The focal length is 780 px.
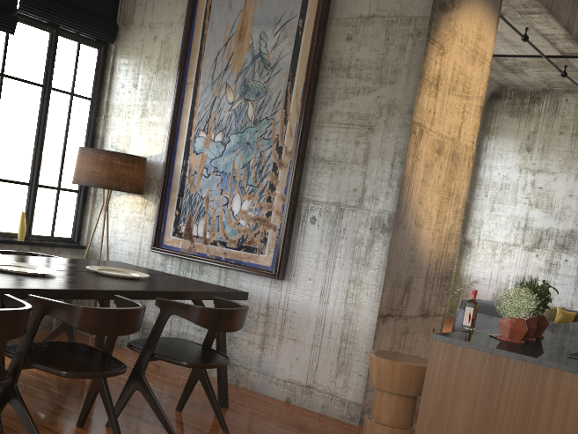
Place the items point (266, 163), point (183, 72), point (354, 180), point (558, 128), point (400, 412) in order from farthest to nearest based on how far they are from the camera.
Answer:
point (558, 128) → point (183, 72) → point (266, 163) → point (354, 180) → point (400, 412)

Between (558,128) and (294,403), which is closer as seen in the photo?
(294,403)

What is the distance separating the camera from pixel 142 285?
5.83 m

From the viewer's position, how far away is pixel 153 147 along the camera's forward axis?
832 centimetres

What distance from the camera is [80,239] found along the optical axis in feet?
28.8

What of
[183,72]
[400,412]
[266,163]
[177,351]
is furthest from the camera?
[183,72]

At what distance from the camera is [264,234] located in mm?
7361

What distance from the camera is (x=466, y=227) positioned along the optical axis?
18.0m

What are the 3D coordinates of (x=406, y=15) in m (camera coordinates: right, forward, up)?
(0.98, 6.84, 1.70)

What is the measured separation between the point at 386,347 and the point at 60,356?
318 centimetres

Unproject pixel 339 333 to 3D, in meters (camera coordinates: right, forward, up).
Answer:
(0.44, 6.90, -1.03)

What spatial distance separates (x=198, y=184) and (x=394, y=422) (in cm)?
395

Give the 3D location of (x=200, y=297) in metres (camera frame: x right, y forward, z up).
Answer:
(-0.70, 6.08, -0.64)

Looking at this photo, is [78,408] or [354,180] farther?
[354,180]

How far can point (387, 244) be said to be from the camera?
673 centimetres

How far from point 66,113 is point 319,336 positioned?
12.3ft

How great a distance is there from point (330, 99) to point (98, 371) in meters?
3.55

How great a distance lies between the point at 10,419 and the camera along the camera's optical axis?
5.19 meters

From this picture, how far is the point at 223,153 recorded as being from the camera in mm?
7710

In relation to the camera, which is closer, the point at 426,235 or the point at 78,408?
the point at 78,408

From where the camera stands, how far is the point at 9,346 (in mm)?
4760

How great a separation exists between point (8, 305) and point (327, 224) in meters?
3.38

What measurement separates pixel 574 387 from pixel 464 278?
1492cm
